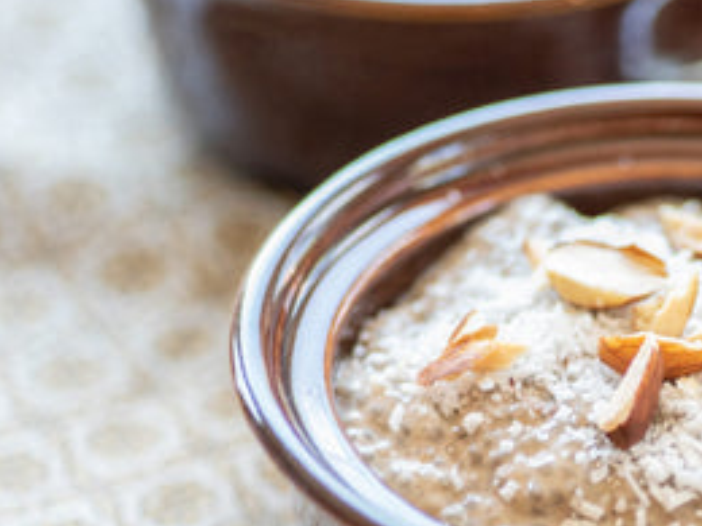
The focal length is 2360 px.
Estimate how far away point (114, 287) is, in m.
0.467
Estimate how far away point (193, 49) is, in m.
0.467
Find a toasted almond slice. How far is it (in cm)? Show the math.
Position in the image: (603, 273)
Endpoints: (544, 271), (668, 276)
Size in pixels = √((668 - 544)² + (276 - 271)²) = 124 px
Actual size ≈ 1.9 cm
Distance = focal length · actual size / size in pixels = 2360 · 1.9 / 124 = 36.2 cm
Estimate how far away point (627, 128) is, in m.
0.404
